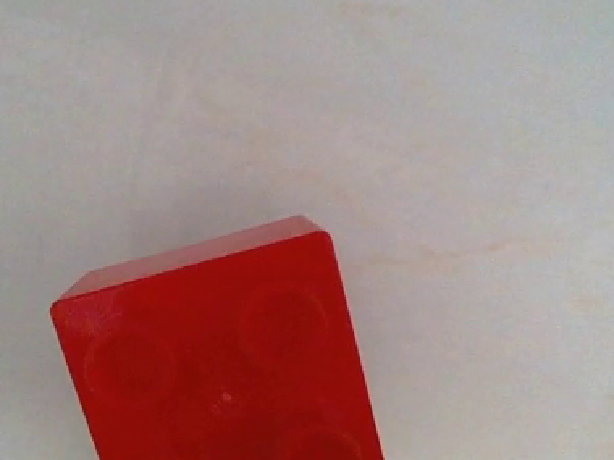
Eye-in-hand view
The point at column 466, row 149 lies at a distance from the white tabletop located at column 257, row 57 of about 45 mm.
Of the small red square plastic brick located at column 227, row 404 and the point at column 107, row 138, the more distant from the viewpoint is the point at column 107, row 138.
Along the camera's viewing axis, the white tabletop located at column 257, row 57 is 125 mm out.
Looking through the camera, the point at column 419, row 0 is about 131 mm away.
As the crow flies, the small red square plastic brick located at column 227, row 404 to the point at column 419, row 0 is 93 mm.
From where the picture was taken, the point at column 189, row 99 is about 123 mm away.
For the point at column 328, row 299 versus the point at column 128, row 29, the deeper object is the point at column 128, row 29.
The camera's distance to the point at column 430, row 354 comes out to 130 mm.
